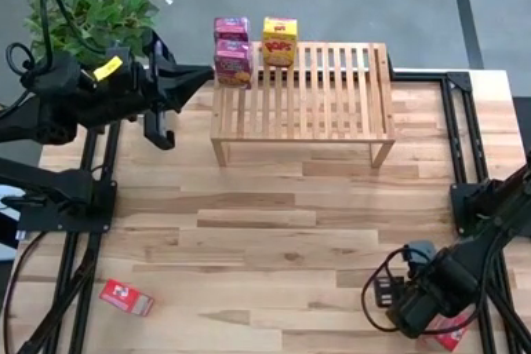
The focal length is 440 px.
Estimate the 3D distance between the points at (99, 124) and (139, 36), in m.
0.141
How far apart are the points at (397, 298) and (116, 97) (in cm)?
58.3
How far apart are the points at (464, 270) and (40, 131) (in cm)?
64.2
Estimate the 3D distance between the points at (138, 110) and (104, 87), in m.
0.059
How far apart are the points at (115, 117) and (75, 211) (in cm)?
41.1
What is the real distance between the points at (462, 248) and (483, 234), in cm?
3.6
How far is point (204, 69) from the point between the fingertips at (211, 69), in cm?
1.0
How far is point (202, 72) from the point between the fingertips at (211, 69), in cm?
1.5
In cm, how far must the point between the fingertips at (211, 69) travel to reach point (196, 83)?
2.9
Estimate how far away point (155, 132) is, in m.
0.563
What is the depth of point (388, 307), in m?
0.786
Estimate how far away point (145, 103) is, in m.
0.613
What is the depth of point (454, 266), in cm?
63.4
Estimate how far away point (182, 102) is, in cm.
63.4
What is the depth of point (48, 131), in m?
0.620
